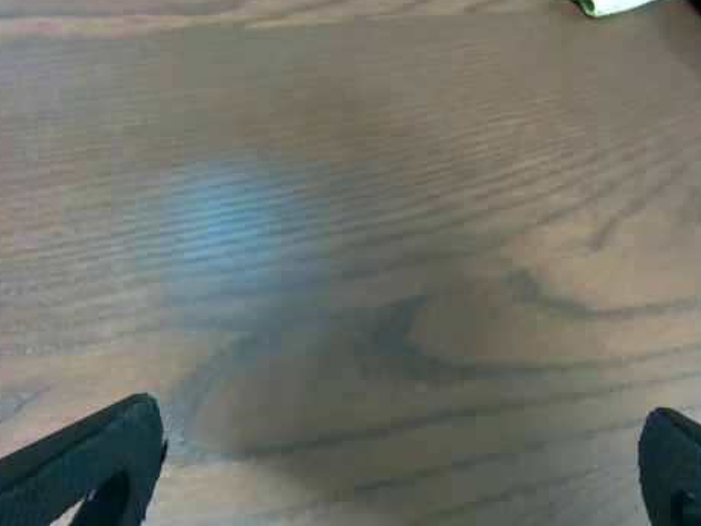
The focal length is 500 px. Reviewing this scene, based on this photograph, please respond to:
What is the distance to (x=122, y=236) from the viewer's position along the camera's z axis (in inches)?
8.90

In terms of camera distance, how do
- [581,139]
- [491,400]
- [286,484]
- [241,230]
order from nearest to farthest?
[286,484], [491,400], [241,230], [581,139]

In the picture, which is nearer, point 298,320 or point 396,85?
point 298,320

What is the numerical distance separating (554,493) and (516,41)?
0.263m

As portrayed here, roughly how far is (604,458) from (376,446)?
0.332 ft

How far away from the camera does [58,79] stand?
25.8cm

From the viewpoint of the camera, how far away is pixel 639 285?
24.3 cm

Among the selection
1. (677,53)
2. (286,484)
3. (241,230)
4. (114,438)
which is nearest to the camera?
(114,438)

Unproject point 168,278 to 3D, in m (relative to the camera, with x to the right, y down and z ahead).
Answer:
(-0.078, 0.007, 0.220)

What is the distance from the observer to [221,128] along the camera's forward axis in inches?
10.06

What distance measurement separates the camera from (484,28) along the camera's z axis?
30.9 centimetres

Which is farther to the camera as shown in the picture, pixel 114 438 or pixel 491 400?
pixel 491 400

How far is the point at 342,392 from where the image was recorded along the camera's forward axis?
20.7cm

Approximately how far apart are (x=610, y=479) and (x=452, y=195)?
15.1 centimetres

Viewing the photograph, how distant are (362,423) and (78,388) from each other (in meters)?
0.110

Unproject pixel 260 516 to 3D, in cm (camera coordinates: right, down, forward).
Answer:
(-3.3, 9.4, 18.6)

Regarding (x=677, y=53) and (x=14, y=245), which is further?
(x=677, y=53)

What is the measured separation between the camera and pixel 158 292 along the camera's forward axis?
0.712ft

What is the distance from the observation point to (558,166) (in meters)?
0.269

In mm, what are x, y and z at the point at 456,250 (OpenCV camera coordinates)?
(53, -6, 240)

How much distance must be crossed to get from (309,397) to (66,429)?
131 mm

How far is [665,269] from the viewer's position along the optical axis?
248 millimetres

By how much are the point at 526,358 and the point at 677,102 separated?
0.216m
